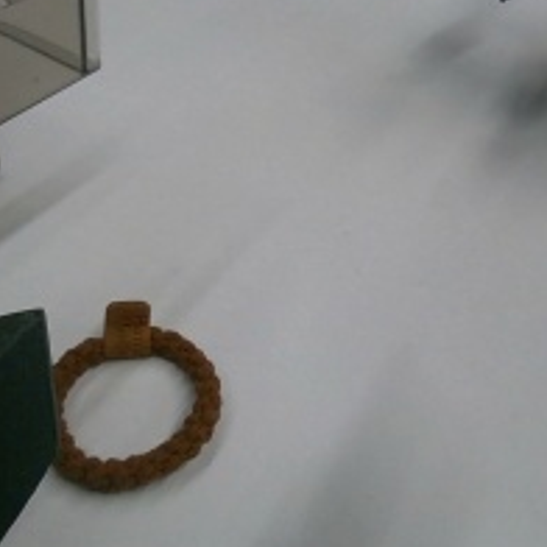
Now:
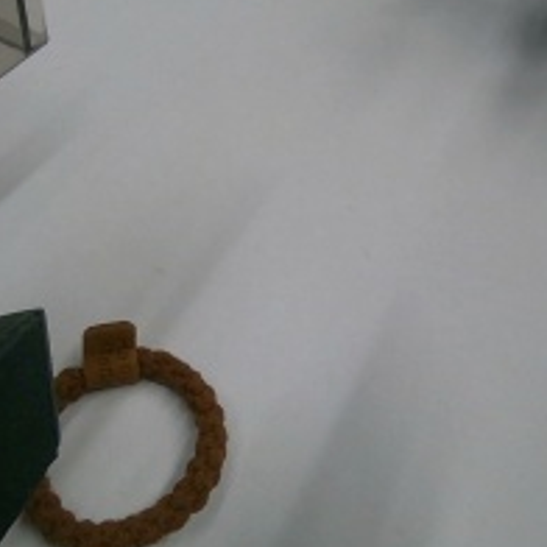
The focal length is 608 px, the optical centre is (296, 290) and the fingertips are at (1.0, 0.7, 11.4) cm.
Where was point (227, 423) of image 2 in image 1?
[223, 392]
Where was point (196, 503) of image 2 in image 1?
[190, 451]
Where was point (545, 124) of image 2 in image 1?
[529, 176]
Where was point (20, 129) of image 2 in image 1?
[68, 157]
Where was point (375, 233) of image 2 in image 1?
[370, 254]
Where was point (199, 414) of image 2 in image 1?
[199, 381]
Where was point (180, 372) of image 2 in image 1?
[185, 348]
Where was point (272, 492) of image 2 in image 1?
[259, 453]
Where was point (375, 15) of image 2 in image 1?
[382, 78]
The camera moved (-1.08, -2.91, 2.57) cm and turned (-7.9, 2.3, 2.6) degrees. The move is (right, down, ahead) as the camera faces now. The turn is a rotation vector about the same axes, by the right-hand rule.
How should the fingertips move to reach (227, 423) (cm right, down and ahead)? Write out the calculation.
Same point in image 1: (223, 392)
Lens distortion: small
Without the rotation = (223, 392) rotated by (7.9, -2.3, -2.6) degrees = (202, 311)
Disparity in y = 311 - 423 = -112 px
Pixels from centre = 311 - 290 = 21 px
Depth = (focal length * move down - pixels from centre * move ahead) / disparity = (608 * (-2.91) - 21 * 2.57) / (-112) = (-1769.28 - 53.97) / (-112) = -1823.25 / (-112) = 16.3 cm
Right of the camera = (x - centre x) * depth / focal length = (227 - 296) * 16.3 / 608 = -1.8 cm
Down from the camera = (y - centre y) * depth / focal length = (423 - 290) * 16.3 / 608 = 3.6 cm
Offset = (right, down, depth) - fingertips = (-1.8, 3.6, 16.3) - (1.0, 0.7, 11.4) = (-2.8, 2.9, 4.9) cm
Between the fingers? no
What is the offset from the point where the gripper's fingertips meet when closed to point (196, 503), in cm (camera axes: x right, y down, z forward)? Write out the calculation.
Same point in image 1: (190, 451)
Lens distortion: small
Without the rotation = (190, 451) rotated by (7.9, -2.3, -2.6) degrees = (173, 370)
Disparity in y = 370 - 503 = -133 px
Pixels from centre = 370 - 290 = 80 px
Depth = (focal length * move down - pixels from centre * move ahead) / disparity = (608 * (-2.91) - 80 * 2.57) / (-133) = (-1769.28 - 205.6) / (-133) = -1974.88 / (-133) = 14.8 cm
Right of the camera = (x - centre x) * depth / focal length = (196 - 296) * 14.8 / 608 = -2.4 cm
Down from the camera = (y - centre y) * depth / focal length = (503 - 290) * 14.8 / 608 = 5.2 cm
Offset = (right, down, depth) - fingertips = (-2.4, 5.2, 14.8) - (1.0, 0.7, 11.4) = (-3.4, 4.5, 3.4) cm
Between the fingers? no
